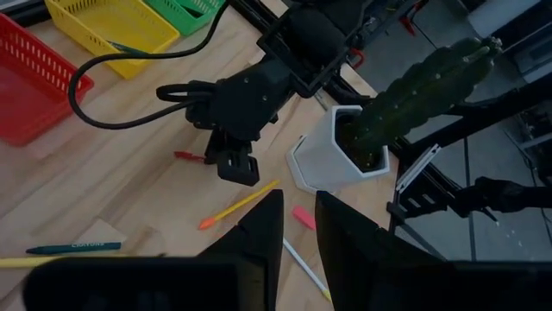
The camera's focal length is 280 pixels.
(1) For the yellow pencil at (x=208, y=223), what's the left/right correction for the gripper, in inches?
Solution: The TCP must translate sideways to align with the yellow pencil at (x=208, y=223), by 4.5 inches to the left.
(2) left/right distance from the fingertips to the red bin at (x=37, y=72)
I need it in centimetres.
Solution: Compared with the fingertips, the red bin at (x=37, y=72) sits off to the side by 32.9 centimetres to the left.
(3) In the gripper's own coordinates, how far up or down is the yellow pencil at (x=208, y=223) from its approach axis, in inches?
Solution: For the arm to point straight at the yellow pencil at (x=208, y=223), its up/down shift in the gripper frame is 6.9 inches down.
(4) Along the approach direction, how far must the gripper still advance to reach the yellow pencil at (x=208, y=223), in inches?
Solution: The yellow pencil at (x=208, y=223) lies ahead of the gripper tips, along the gripper axis, by 10.1 inches.
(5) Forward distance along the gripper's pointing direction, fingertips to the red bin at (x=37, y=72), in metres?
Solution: Looking down the gripper's axis, the fingertips are behind the red bin at (x=37, y=72) by 0.285 metres.
